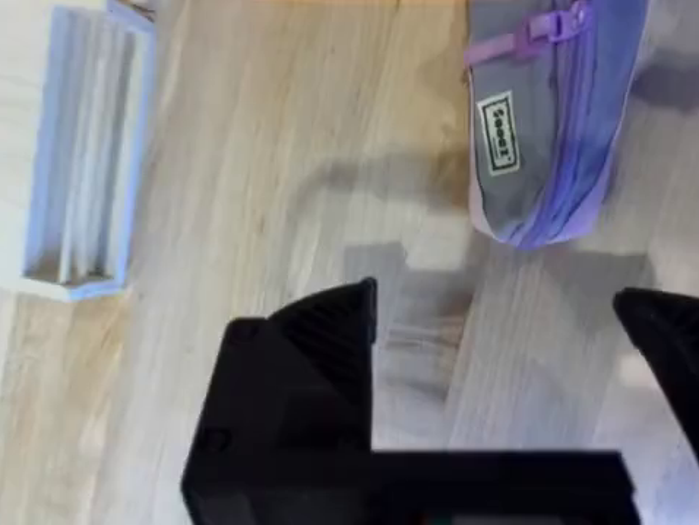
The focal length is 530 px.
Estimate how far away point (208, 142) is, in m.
0.359
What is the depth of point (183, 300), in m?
0.369
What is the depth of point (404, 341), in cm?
34.5
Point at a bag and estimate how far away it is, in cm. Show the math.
Location: (556, 117)
Opposite edges: (470, 124), (622, 124)
Size in the image = 622 - 470 = 152 px
Actual size ≈ 7.6 cm
Depth = focal length × actual size / size in the image = 530 × 7.6 / 152 = 26.5 cm
